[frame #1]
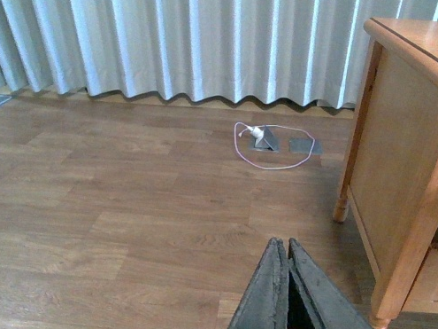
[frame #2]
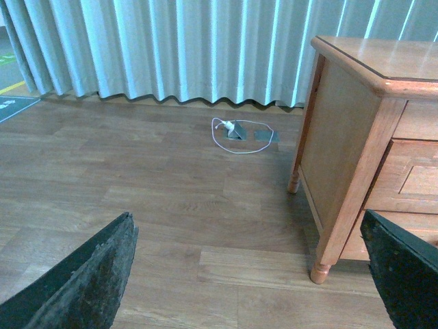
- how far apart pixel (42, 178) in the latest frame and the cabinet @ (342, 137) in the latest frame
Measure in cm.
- It comes to 102 centimetres.
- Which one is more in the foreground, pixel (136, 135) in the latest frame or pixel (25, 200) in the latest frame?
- Pixel (25, 200) in the latest frame is in front.
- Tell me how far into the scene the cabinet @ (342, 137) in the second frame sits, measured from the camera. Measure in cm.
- About 54 centimetres.
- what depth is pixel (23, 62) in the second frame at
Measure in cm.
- Pixel (23, 62) in the second frame sits about 153 centimetres away.
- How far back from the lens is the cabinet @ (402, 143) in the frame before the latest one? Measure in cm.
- That's 52 centimetres.
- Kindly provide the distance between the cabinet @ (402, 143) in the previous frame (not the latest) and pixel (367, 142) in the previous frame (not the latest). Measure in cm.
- It comes to 21 centimetres.
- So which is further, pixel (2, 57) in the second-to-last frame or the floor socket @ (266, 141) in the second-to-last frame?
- The farther one is pixel (2, 57) in the second-to-last frame.
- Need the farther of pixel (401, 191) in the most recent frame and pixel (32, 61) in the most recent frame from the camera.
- I think pixel (32, 61) in the most recent frame.
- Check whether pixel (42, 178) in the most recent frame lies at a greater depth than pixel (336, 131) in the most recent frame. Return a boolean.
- true
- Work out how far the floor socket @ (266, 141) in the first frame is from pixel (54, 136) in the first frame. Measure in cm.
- Looks like 80 centimetres.
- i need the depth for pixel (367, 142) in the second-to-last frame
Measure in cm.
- Estimated at 73 centimetres.
